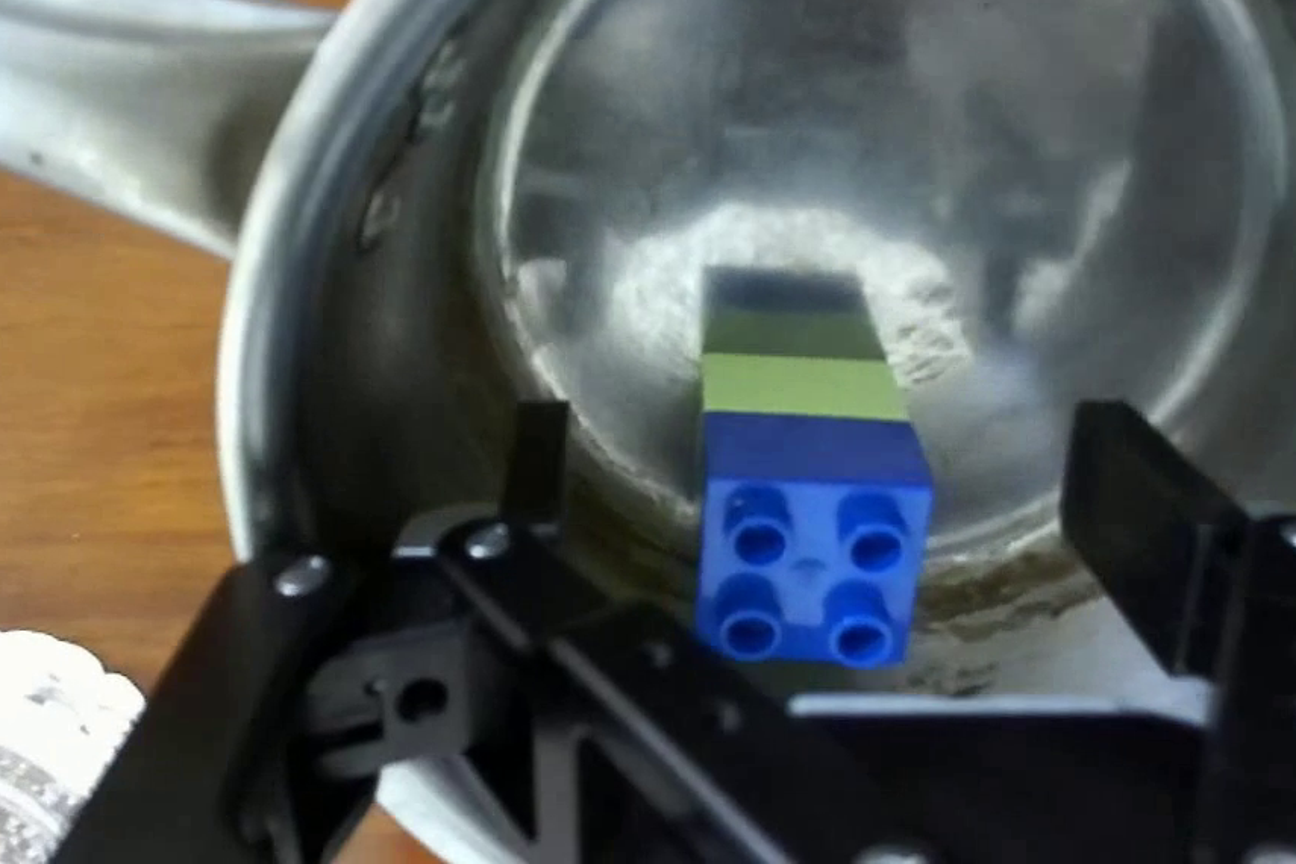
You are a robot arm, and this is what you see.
(1) I need to know which is nearer the camera, the green block at (752, 384) or the blue block at (819, 497).
1) the blue block 2) the green block
Solution: 1
(2) How much jaw opening does the blue block at (819, 497) require?
1) 1 inch 2) 2 inches
Solution: 1
(3) If you stretched a string from the green block at (752, 384) straight to the blue block at (819, 497), how long would it be? No need to be exact.
Solution: 1 inch
